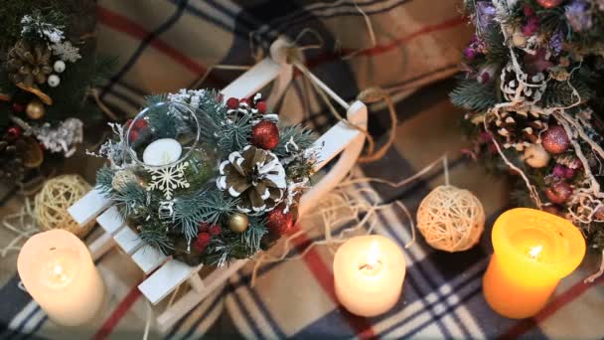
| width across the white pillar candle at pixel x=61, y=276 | 6.3 centimetres. |
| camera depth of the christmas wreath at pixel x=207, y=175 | 95.6 centimetres. |
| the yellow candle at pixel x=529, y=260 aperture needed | 7.3 centimetres. |
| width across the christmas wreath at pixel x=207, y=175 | 18.0 centimetres. |
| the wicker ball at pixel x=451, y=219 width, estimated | 6.2 centimetres. |
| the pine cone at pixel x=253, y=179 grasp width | 5.7 centimetres. |
